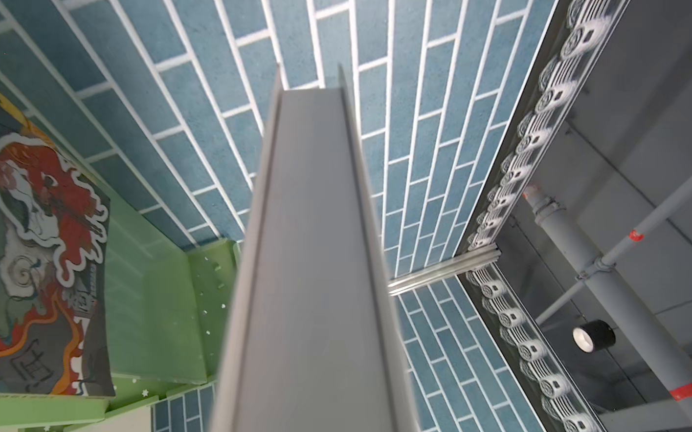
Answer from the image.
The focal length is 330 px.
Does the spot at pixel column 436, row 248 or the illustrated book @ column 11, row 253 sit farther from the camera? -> the spot at pixel column 436, row 248
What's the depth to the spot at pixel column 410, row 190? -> roughly 61.3 centimeters
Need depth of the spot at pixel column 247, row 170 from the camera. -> roughly 45.8 centimeters
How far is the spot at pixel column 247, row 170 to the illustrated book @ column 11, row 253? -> roughly 29.3 centimeters
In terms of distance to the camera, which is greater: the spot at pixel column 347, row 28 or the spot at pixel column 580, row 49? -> the spot at pixel column 580, row 49
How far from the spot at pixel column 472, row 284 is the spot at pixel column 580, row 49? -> roughly 52.6 centimeters
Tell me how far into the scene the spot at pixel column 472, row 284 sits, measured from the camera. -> roughly 87.6 centimeters
